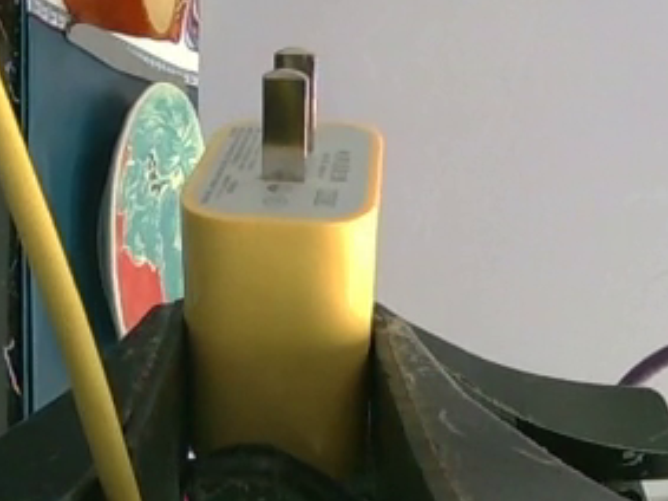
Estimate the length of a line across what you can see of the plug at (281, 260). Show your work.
Real size: about 2.6 cm
Edges: (184, 255), (375, 266)
Apparent size = sqrt((375 - 184)^2 + (266 - 255)^2) = 191 px
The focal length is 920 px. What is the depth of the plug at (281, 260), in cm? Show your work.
Distance = focal length * real size / apparent size = 920 * 2.6 / 191 = 12.5 cm
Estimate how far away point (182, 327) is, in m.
0.14
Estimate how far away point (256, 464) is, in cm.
12.9
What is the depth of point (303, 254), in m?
0.12
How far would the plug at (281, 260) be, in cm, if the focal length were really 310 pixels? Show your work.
Distance = focal length * real size / apparent size = 310 * 2.6 / 191 = 4.2 cm
